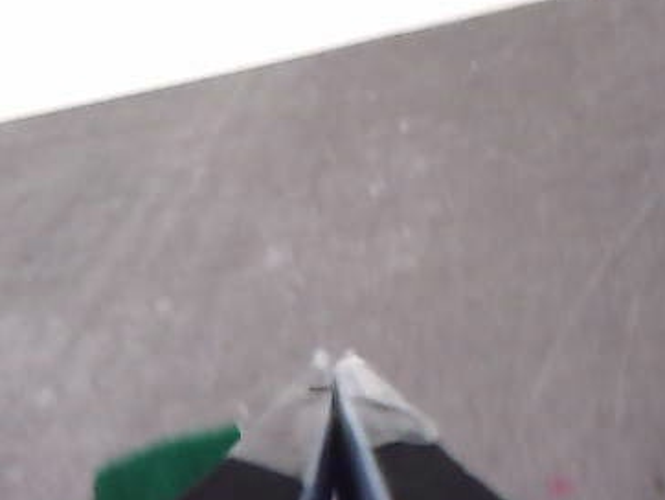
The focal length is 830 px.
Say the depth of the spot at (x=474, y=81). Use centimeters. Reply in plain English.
The distance between the lens and the spot at (x=474, y=81) is 64.8 cm.

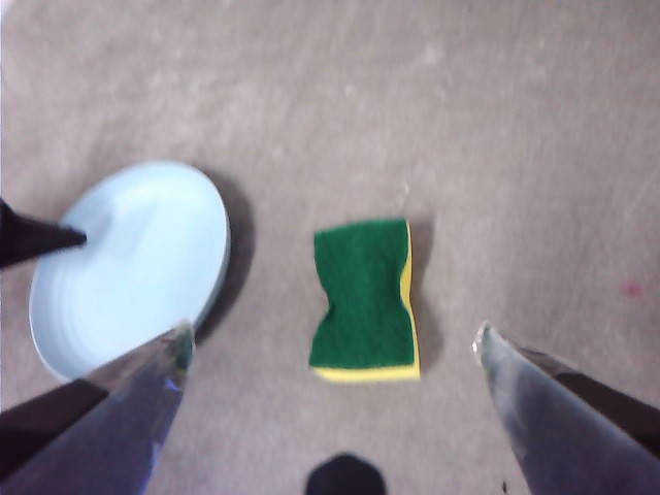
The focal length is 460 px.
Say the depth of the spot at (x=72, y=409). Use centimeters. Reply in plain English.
The distance between the lens and the spot at (x=72, y=409) is 8.2 cm.

